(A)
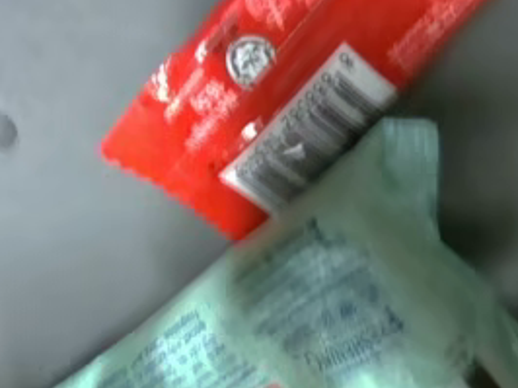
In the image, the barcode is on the right.
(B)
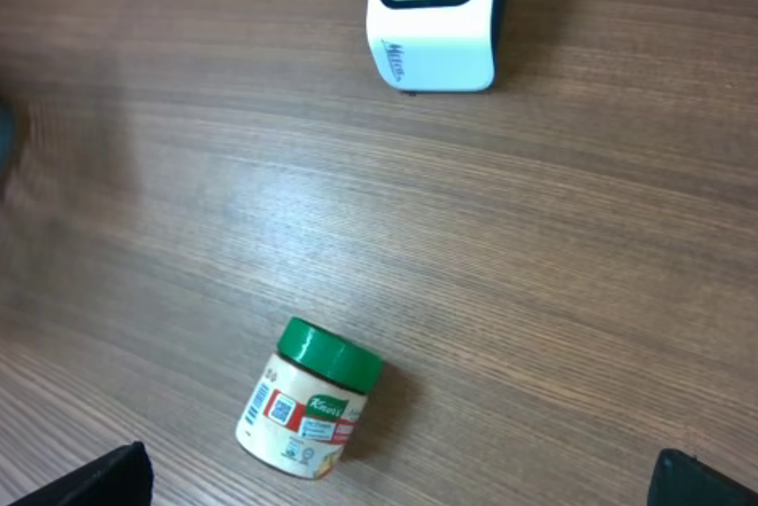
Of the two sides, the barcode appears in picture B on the left.
